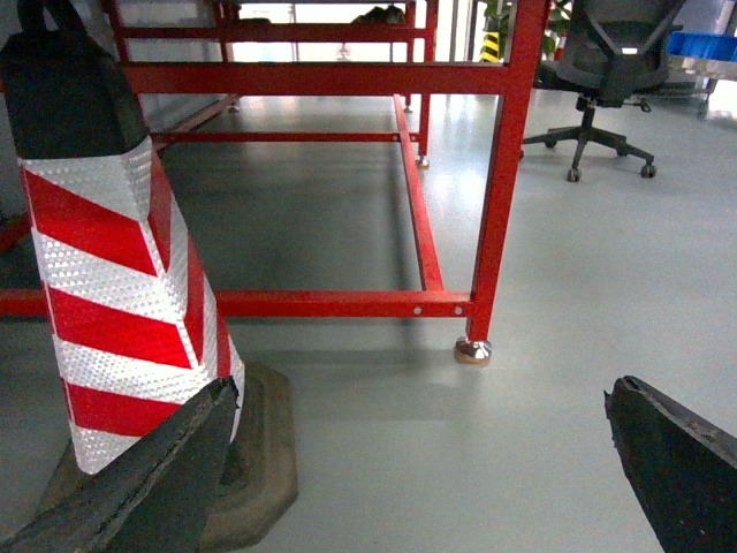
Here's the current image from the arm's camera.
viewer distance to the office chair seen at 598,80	1810 mm
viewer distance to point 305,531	645 mm
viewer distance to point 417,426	813 mm
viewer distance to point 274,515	648 mm
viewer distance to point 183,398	587 mm
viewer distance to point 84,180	467 mm
